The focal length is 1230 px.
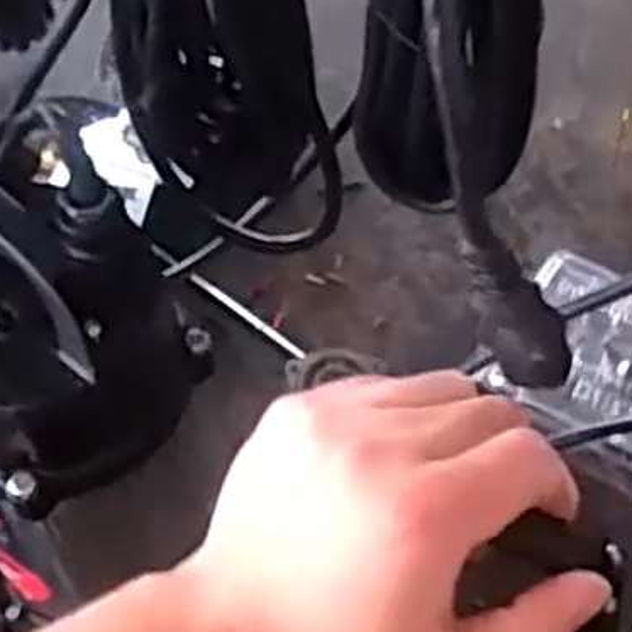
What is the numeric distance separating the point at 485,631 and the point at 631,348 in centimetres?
54.0

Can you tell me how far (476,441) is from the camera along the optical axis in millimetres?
360

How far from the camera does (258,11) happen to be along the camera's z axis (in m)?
0.488

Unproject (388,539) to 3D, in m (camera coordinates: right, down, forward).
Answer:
(0.021, 0.063, 0.344)

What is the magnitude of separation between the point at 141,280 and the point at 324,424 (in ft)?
0.552

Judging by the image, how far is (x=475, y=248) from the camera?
34.6 cm

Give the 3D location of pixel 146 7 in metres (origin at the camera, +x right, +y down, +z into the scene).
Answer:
(-0.063, -0.116, 0.478)

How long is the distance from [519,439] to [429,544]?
4.4 cm

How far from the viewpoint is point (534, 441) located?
0.366 metres

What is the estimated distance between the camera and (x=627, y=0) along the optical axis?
107.8cm

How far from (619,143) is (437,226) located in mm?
172

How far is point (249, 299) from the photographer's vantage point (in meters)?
0.903

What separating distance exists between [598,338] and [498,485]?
532 mm

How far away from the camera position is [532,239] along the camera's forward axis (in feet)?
3.076

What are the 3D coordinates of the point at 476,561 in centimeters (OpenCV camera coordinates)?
(5.3, 8.1, 39.7)

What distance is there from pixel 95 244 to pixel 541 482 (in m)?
0.221

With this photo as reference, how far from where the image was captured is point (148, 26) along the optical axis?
1.587 ft

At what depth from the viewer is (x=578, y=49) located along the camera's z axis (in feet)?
3.408
